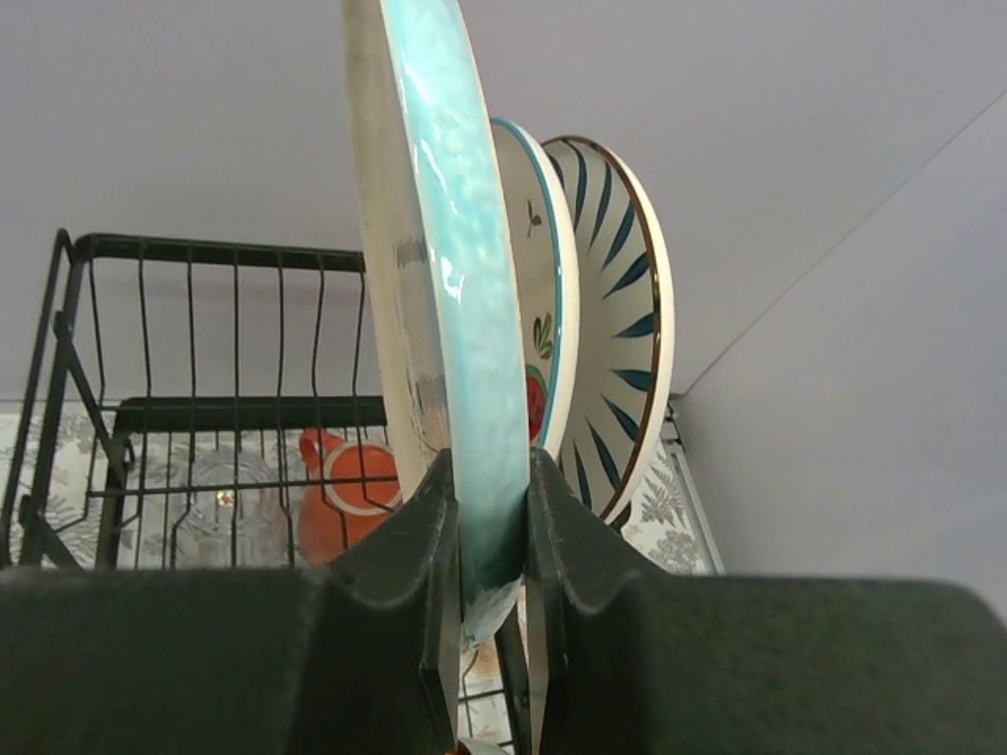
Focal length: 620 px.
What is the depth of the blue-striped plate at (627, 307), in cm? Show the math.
True size ≈ 15.2 cm
Edges: (604, 148), (622, 510)
Size in pixels = √((622 - 604)² + (510 - 148)²) = 362 px
Distance = focal length · true size / size in pixels = 620 · 15.2 / 362 = 26.0 cm
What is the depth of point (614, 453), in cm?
25.5
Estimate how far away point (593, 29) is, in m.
0.346
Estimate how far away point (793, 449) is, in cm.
59.4
